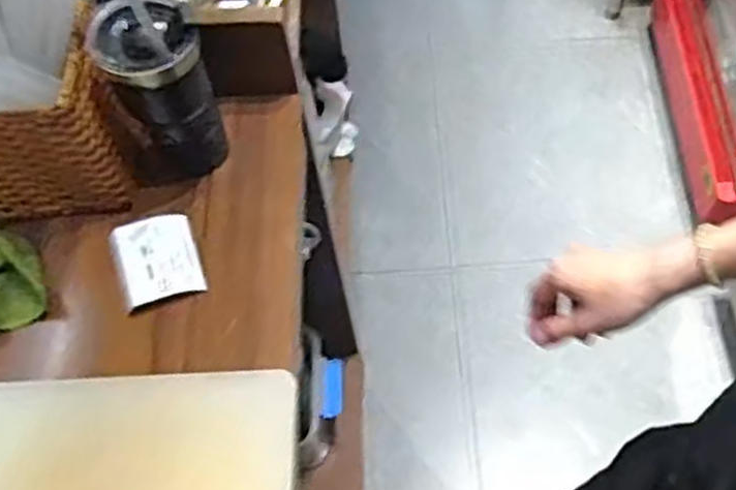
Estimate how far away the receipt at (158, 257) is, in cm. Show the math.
Edges: (145, 217), (168, 301)
Physical span ≈ 7.4 cm
Span in the image = √((168 - 145)² + (301 - 217)²) = 87 px
Focal length ≈ 780 px
Distance from the camera = focal length × physical span / span in the image = 780 × 7.4 / 87 = 66.3 cm
